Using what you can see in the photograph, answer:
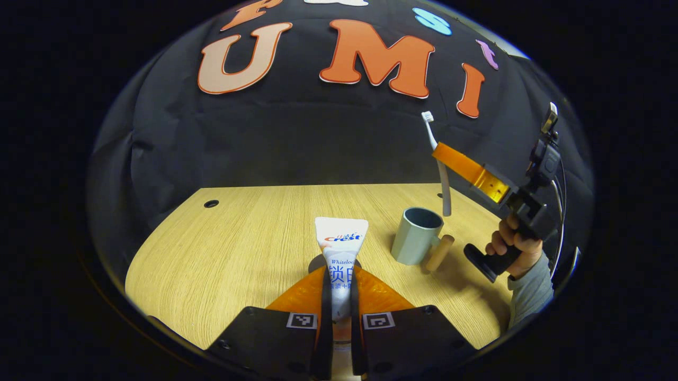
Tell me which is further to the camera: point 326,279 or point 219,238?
point 219,238

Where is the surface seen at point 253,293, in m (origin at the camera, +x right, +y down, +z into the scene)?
(-0.138, 0.187, 0.199)

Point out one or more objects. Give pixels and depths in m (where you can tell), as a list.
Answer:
- toothpaste tube [340,248]: 0.131 m
- wooden handle [439,253]: 0.227 m
- dark round coaster [318,263]
- wooden desktop [238,238]: 0.325 m
- pale grey-green cup [415,235]: 0.250 m
- white toothbrush [439,164]

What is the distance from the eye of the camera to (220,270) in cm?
22.8

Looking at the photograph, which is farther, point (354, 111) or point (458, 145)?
point (458, 145)

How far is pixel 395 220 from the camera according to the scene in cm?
44.8

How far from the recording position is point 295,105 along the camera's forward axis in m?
0.448

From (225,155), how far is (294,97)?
0.339m

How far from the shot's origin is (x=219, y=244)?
291mm

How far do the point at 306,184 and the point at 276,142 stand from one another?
21.4 cm

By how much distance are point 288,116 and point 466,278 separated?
686 millimetres

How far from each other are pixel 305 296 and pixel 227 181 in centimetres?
64.2

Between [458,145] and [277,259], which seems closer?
[277,259]

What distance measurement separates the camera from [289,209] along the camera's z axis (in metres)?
0.470

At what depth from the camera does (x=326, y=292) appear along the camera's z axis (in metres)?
0.089

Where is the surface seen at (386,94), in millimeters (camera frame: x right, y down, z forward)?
(164, -377, 466)

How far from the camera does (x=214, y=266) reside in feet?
0.756

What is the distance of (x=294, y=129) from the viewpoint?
0.500 meters
